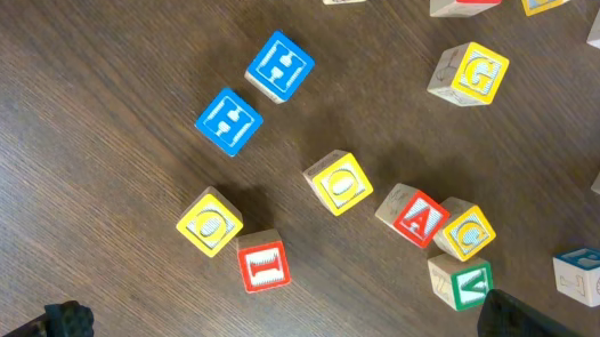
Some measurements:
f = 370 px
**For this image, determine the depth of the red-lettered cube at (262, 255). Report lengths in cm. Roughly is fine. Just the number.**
24

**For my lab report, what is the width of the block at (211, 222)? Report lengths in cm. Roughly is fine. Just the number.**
3

